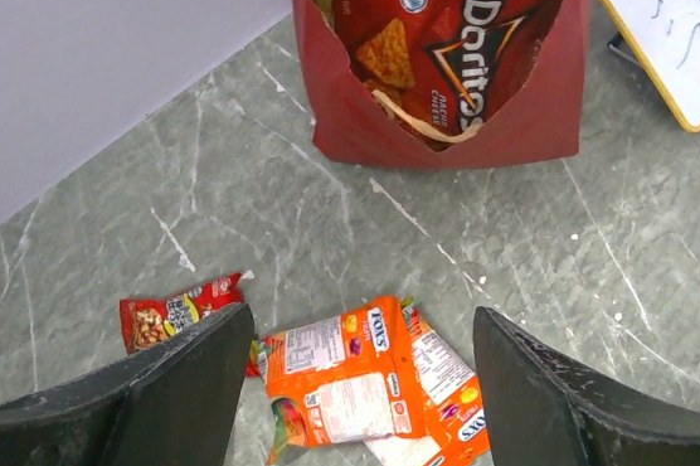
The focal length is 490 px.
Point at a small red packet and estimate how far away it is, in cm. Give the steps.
Location: (180, 310)
Opposite edges: (121, 327), (243, 298)
Size in the image = sqrt((243 - 121)^2 + (327 - 298)^2) = 125 px
True size: about 13.4 cm
Depth = focal length * true size / size in the image = 490 * 13.4 / 125 = 52.5 cm
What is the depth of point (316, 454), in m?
0.488
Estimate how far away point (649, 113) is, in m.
0.575
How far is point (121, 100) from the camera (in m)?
0.612
